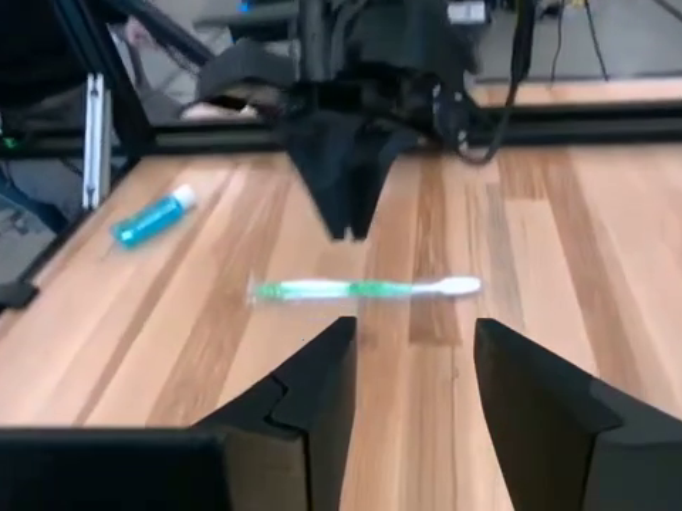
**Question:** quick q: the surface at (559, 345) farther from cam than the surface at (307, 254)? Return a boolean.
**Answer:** false

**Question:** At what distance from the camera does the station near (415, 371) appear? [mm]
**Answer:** 326 mm

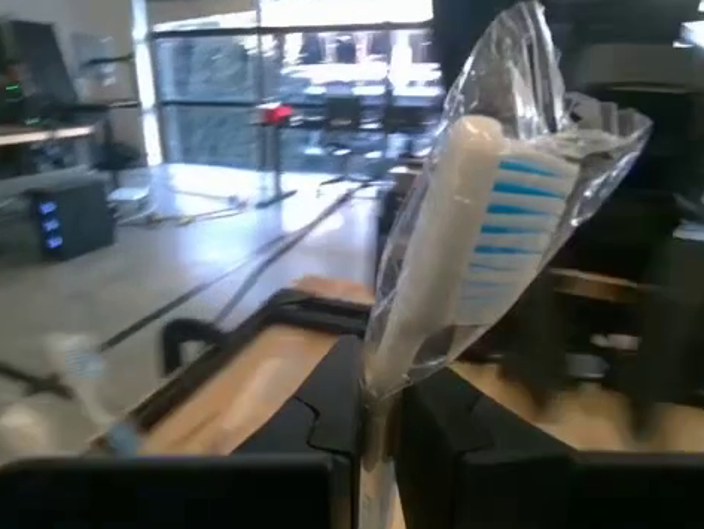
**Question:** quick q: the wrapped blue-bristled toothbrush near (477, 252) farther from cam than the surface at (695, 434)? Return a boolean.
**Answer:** false

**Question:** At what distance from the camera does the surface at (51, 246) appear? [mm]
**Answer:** 3161 mm

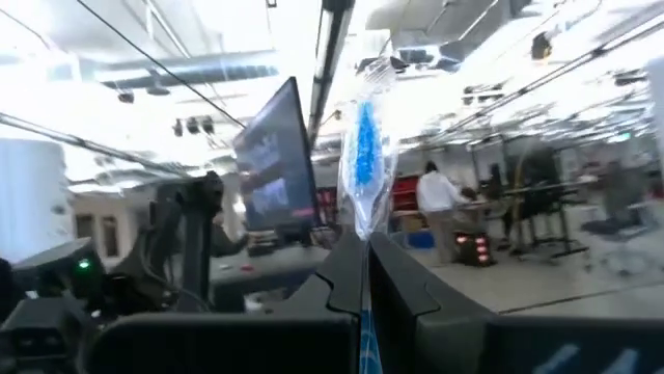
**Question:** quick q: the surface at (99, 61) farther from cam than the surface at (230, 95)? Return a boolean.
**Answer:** false

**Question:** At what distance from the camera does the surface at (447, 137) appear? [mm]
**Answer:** 5385 mm

